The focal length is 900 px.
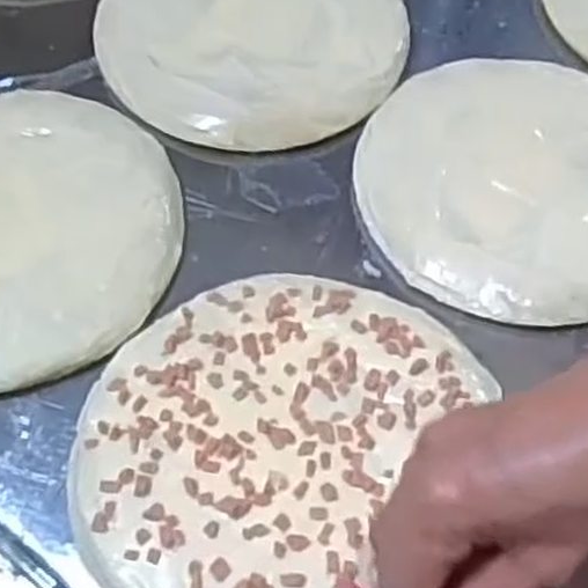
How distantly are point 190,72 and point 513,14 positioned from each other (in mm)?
234

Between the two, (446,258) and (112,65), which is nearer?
(446,258)

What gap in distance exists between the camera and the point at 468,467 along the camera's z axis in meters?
0.296

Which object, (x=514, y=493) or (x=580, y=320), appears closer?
(x=514, y=493)

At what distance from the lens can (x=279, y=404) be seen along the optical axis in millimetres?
456

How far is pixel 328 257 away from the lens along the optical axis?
0.523 metres

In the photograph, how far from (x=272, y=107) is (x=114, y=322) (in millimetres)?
173

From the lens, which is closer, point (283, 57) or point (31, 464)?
point (31, 464)

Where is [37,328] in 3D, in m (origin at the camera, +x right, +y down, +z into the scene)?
(-0.132, 0.017, 0.469)

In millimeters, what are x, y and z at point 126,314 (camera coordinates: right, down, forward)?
(-89, 10, 484)

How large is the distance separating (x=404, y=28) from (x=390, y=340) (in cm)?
24.3

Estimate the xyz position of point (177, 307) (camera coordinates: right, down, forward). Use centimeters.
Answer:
(-6.2, 0.7, 48.4)

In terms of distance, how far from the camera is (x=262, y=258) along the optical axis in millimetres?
521

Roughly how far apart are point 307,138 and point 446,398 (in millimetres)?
193

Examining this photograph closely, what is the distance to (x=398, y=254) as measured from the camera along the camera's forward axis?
1.672 feet

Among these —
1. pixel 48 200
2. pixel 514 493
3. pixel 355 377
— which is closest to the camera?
pixel 514 493

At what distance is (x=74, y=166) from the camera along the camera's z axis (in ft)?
1.731

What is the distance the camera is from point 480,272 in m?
0.502

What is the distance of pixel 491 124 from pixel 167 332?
0.238m

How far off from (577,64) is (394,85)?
13.0cm

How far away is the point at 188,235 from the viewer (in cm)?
52.2

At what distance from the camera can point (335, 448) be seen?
1.456ft

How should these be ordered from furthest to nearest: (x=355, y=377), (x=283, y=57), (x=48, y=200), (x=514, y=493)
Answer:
(x=283, y=57), (x=48, y=200), (x=355, y=377), (x=514, y=493)
